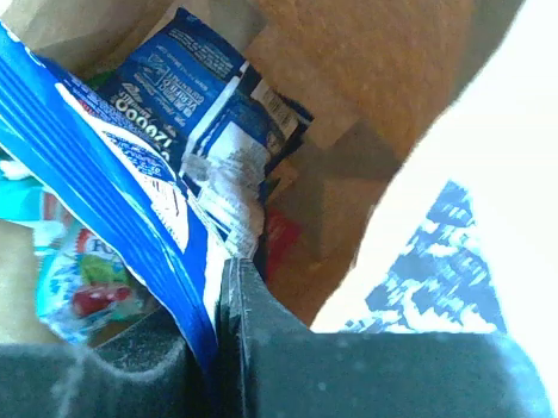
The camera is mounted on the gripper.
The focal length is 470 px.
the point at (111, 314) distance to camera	19.6 cm
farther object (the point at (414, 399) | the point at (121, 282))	the point at (121, 282)
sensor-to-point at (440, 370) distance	3.4 cm
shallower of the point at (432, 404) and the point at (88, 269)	the point at (432, 404)
